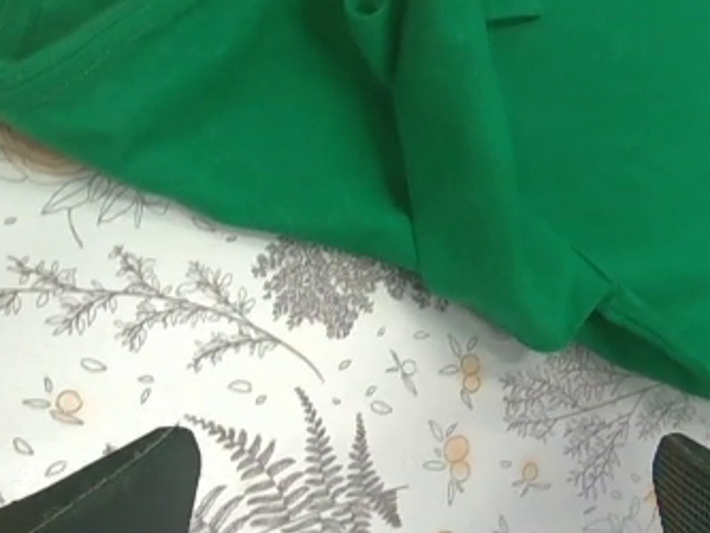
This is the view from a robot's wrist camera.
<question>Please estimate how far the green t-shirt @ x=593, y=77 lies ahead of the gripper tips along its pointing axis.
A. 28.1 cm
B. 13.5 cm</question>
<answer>A</answer>
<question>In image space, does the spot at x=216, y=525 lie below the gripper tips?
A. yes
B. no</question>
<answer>A</answer>
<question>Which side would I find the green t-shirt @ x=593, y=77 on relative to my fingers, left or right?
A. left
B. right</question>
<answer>B</answer>
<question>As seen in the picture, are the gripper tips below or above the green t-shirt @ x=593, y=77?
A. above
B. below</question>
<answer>B</answer>
